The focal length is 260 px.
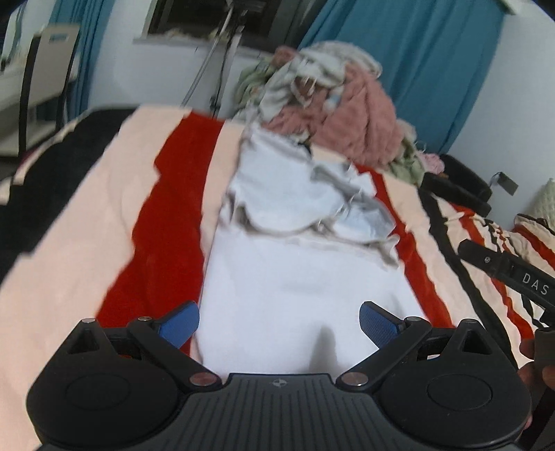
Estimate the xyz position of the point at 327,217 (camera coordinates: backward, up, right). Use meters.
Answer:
(-0.319, 0.029, 0.057)

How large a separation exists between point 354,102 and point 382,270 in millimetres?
928

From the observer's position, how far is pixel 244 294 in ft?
0.731

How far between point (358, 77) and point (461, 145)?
1.303 metres

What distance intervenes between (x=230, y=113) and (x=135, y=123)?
1064 millimetres

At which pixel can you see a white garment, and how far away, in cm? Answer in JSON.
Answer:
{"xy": [298, 277], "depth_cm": 25.6}

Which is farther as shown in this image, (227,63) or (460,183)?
(460,183)

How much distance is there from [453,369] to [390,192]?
0.587 meters

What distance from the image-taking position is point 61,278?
0.161m

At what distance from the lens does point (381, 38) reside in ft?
3.897

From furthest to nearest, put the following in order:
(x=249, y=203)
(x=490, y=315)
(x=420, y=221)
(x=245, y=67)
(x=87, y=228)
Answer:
(x=245, y=67) → (x=420, y=221) → (x=490, y=315) → (x=249, y=203) → (x=87, y=228)

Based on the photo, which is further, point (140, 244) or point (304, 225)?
point (304, 225)

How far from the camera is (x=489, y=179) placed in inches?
53.18

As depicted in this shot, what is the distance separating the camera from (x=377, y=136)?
3.532 feet

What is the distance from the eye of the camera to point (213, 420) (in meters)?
0.045

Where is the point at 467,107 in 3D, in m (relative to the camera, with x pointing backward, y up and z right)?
(-1.475, 1.083, 1.502)

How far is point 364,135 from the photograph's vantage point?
1057mm

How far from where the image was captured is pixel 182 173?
0.342 meters
